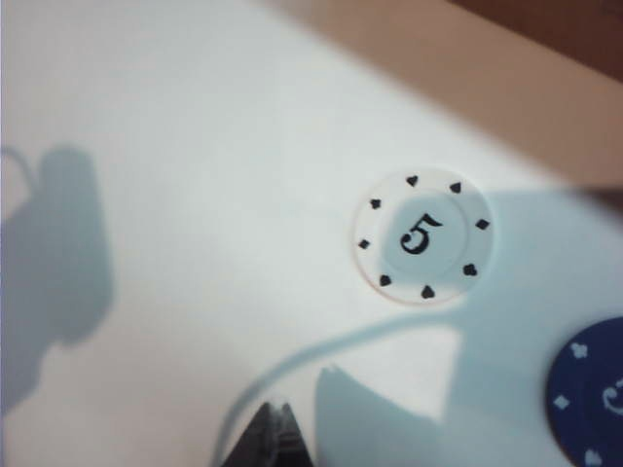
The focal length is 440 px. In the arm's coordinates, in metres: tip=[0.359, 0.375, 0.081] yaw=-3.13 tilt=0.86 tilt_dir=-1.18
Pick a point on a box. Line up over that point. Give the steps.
Box: pixel (506, 79)
Spot straight below the gripper: (334, 388)
Offset right in the picture ≈ 0.051 m
Offset up in the picture ≈ 0.085 m
Picture right, in the arm's axes = (cos(yaw), sin(yaw)) = (cos(-3.13), sin(-3.13)) = (-1.000, -0.012)
Picture up, in the arm's axes = (-sin(yaw), cos(yaw)) = (0.012, -1.000)
Move = offset right * picture right + offset up * picture up = 0.051 * (-1.000, -0.012) + 0.085 * (0.012, -1.000) = (-0.050, -0.086) m
New position = tip + move = (0.359, 0.375) + (-0.050, -0.086) = (0.309, 0.289) m
Distance to move = sqrt((-0.050)^2 + (-0.086)^2) = 0.099 m
Lined up already (within 0.02 m)? 0.099 >= 0.02, so no
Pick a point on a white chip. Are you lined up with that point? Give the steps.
White chip: pixel (421, 236)
Spot straight below the gripper: (334, 388)
Offset right in the picture ≈ 0.026 m
Offset up in the picture ≈ 0.043 m
Picture right, in the arm's axes = (cos(yaw), sin(yaw)) = (cos(-3.13), sin(-3.13)) = (-1.000, -0.012)
Picture up, in the arm's axes = (-sin(yaw), cos(yaw)) = (0.012, -1.000)
Move = offset right * picture right + offset up * picture up = 0.026 * (-1.000, -0.012) + 0.043 * (0.012, -1.000) = (-0.025, -0.043) m
New position = tip + move = (0.359, 0.375) + (-0.025, -0.043) = (0.334, 0.332) m
Distance to move = sqrt((-0.025)^2 + (-0.043)^2) = 0.050 m
Lined up (within 0.02 m)? 0.050 >= 0.02, so no
